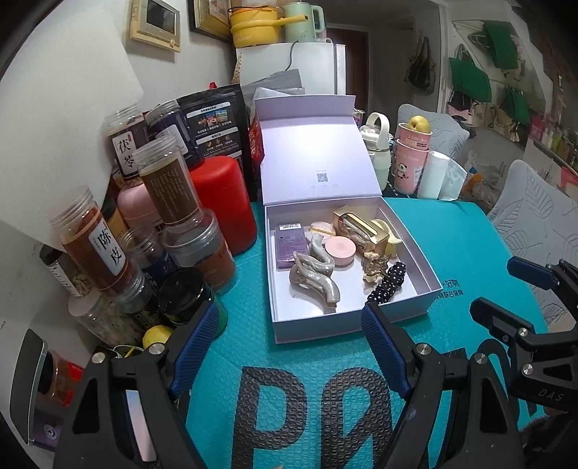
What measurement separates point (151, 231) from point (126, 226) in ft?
0.172

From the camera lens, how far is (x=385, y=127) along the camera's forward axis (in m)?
0.387

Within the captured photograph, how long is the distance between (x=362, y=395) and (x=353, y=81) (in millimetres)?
4071

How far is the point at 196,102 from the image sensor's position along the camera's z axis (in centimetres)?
31.2

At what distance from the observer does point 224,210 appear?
31.9cm

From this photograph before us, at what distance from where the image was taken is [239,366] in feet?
0.786

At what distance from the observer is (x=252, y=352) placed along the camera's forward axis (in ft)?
0.830

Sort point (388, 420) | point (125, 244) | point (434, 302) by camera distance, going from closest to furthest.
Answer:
point (388, 420), point (125, 244), point (434, 302)

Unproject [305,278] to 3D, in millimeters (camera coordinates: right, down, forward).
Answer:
(24, 48, 306)

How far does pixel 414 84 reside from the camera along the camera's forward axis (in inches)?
58.15

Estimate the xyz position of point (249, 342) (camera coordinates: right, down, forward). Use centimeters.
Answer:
(-4.9, 12.7, 26.4)

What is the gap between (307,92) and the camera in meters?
0.869

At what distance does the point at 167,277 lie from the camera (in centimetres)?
25.5

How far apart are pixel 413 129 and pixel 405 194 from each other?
0.176 metres

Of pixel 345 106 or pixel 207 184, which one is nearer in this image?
pixel 207 184

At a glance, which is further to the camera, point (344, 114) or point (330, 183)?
point (344, 114)

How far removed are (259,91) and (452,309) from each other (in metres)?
0.695

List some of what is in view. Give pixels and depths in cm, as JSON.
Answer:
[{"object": "black dotted scrunchie", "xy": [387, 283], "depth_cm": 28.9}, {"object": "open lavender box", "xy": [415, 249], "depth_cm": 29.6}, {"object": "yellow fruit", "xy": [419, 124], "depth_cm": 38.0}, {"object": "red canister", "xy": [220, 202], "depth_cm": 30.9}, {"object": "gold case", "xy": [361, 225], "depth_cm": 34.8}, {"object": "teal bubble mailer", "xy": [224, 346], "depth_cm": 26.0}]
